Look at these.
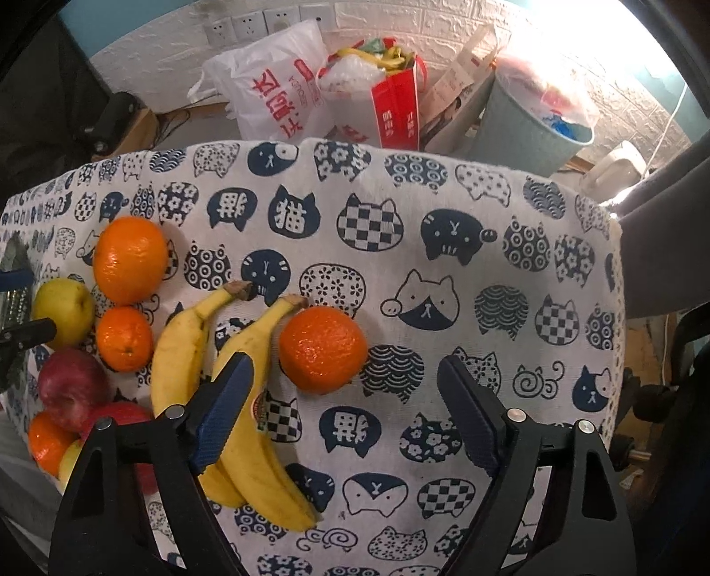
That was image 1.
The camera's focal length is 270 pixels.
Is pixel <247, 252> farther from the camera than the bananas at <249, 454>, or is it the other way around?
pixel <247, 252>
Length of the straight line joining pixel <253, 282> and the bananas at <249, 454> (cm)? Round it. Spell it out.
eleven centimetres
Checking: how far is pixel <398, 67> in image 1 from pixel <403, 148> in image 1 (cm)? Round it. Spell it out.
eighteen centimetres
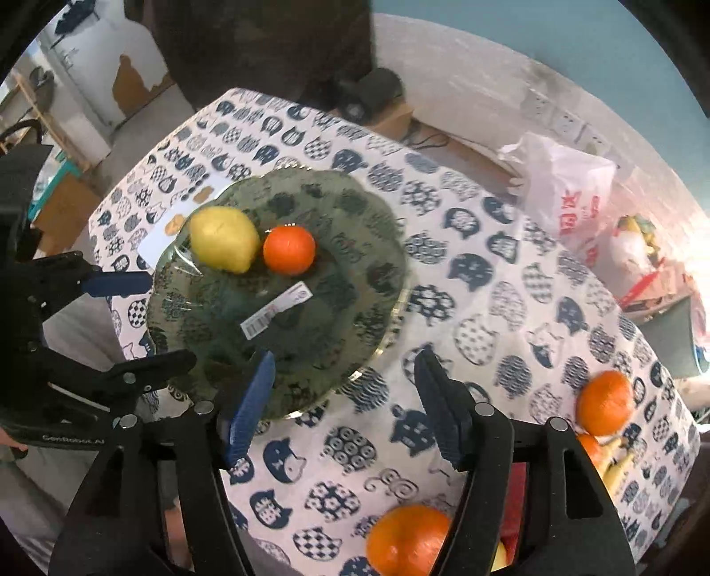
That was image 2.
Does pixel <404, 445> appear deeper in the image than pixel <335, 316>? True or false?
false
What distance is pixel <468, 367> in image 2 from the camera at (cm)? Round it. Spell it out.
nineteen centimetres
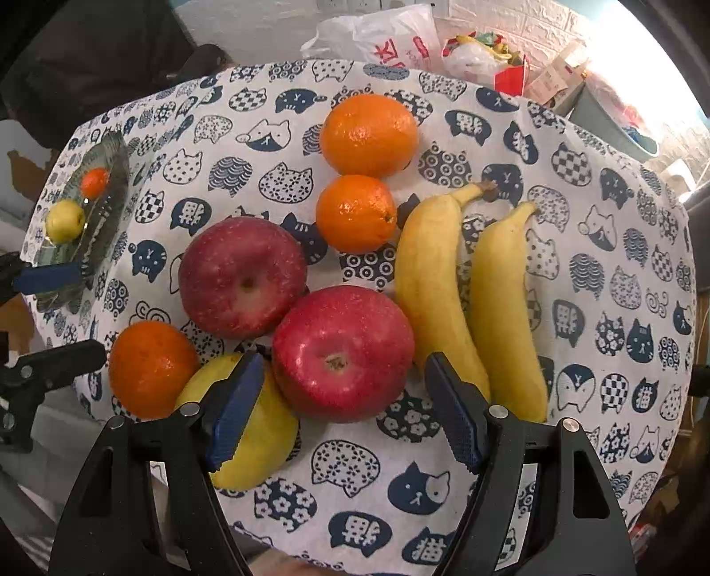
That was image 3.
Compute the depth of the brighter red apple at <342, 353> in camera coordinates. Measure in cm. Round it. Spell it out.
eleven centimetres
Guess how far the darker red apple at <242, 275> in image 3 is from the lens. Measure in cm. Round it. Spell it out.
twelve centimetres
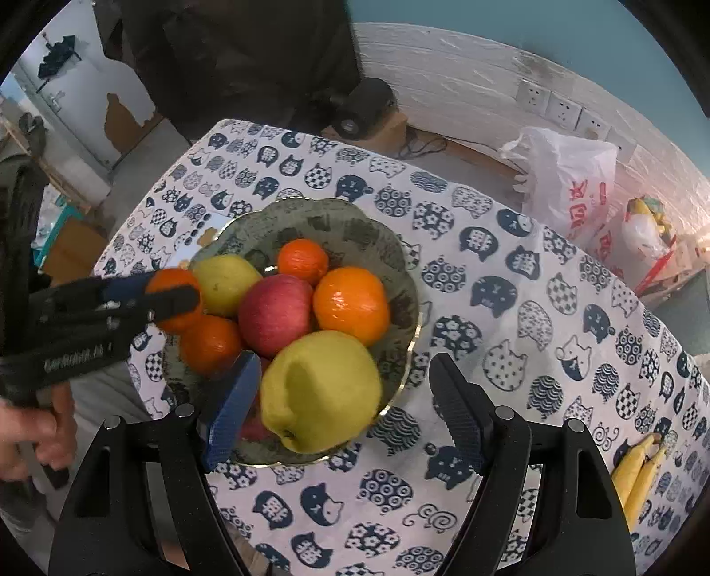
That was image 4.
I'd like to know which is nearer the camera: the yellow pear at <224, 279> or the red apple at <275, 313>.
the red apple
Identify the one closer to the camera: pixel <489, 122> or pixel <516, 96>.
pixel <516, 96>
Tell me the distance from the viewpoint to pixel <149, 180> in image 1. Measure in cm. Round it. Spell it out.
eighteen centimetres
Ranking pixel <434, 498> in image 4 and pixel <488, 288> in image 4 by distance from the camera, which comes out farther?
pixel <488, 288> in image 4
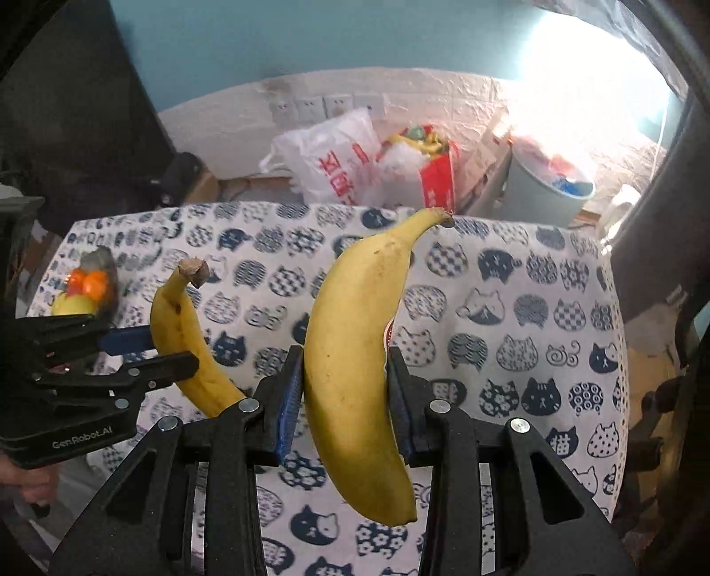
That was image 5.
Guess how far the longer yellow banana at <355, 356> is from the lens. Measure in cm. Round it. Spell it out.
ten centimetres
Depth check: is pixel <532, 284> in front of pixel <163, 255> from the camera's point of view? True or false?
true
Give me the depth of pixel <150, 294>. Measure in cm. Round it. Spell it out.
twenty-eight centimetres
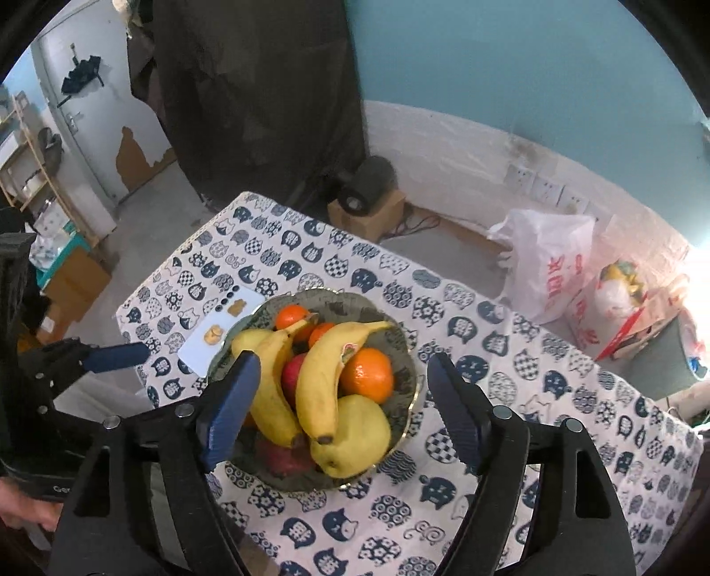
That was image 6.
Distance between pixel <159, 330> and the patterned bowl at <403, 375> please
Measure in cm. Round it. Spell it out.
forty centimetres
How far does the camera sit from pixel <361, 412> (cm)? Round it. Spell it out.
twenty-one centimetres
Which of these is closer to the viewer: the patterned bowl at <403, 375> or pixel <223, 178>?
the patterned bowl at <403, 375>
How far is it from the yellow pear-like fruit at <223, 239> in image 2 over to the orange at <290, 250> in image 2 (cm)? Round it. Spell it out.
seven centimetres
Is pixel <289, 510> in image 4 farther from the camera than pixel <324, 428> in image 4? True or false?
true
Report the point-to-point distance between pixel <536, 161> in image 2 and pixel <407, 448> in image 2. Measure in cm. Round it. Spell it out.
sixty-two centimetres
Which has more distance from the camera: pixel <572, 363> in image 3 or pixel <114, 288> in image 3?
pixel <114, 288> in image 3
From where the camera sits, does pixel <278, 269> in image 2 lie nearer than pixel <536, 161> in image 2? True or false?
true
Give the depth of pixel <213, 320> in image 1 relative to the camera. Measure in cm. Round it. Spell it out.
seventeen centimetres
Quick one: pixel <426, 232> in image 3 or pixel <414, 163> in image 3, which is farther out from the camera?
pixel <414, 163> in image 3
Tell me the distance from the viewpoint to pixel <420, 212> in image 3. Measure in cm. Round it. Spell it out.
sixteen centimetres
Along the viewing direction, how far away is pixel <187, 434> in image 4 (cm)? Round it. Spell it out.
six centimetres
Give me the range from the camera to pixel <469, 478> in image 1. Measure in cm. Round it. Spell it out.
thirteen centimetres
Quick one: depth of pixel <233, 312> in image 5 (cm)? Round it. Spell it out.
twenty-seven centimetres
